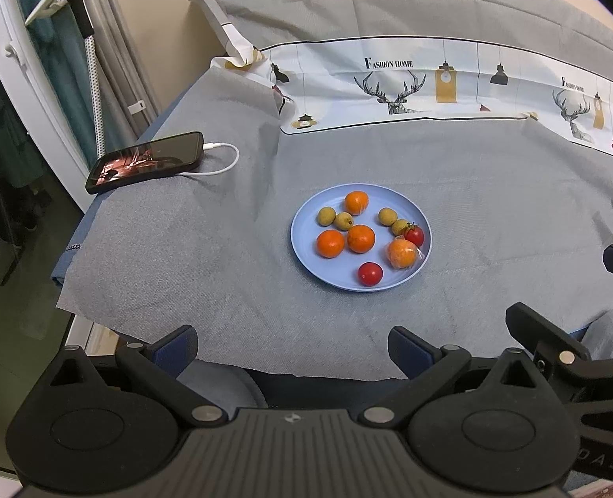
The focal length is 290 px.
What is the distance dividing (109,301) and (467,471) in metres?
0.279

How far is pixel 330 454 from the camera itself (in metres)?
0.047

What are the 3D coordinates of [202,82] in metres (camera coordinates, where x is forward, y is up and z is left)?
(0.415, 0.282, 0.172)

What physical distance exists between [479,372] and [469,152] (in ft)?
1.928

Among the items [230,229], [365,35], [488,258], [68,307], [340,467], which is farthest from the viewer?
[365,35]

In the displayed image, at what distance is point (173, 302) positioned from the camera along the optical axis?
0.248 m

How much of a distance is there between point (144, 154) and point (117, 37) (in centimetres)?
74.8

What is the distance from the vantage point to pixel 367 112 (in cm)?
65.8

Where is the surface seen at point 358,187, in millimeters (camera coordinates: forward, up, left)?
(465, 100, -84)

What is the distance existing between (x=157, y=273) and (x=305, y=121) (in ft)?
1.806

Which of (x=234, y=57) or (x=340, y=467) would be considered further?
(x=234, y=57)

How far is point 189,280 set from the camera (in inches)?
10.53

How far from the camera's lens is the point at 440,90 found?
63.9 centimetres

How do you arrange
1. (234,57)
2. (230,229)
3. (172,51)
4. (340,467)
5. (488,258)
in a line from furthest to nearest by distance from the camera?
(172,51) > (234,57) > (488,258) > (230,229) > (340,467)

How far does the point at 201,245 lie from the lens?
0.297 metres

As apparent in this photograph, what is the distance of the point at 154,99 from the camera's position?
88.1 cm

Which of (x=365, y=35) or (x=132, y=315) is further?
(x=365, y=35)

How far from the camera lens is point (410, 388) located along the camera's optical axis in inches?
2.75

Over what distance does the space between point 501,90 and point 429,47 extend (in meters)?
0.244

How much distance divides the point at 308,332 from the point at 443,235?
9.90 inches

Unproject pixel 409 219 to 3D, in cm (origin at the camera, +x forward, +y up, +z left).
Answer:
(42.2, 4.5, -15.5)

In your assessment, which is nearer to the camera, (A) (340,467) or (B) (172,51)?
(A) (340,467)

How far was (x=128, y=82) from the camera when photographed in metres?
0.634
